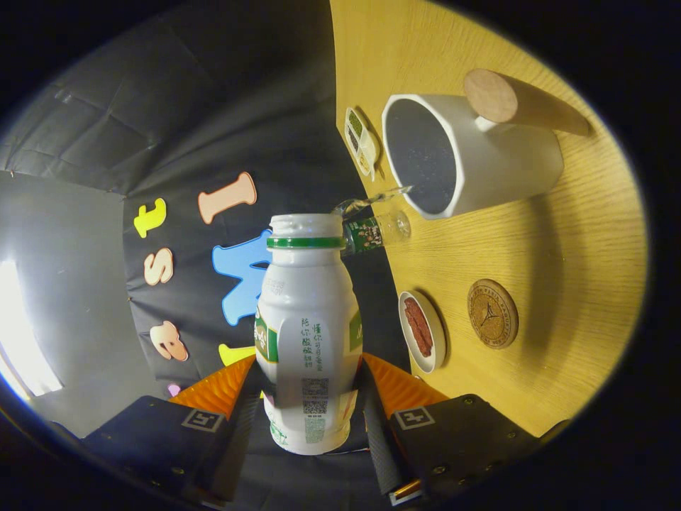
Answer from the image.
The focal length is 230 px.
Question: is the bottle at (308, 333) further away than 60 mm from cam
Answer: Yes

Question: Looking at this photo, would you say the cup at (476, 160) is nearer to the camera than the coaster at (492, 313)?
Answer: Yes

Question: what depth is pixel (492, 301) at
Answer: 185 mm from the camera.

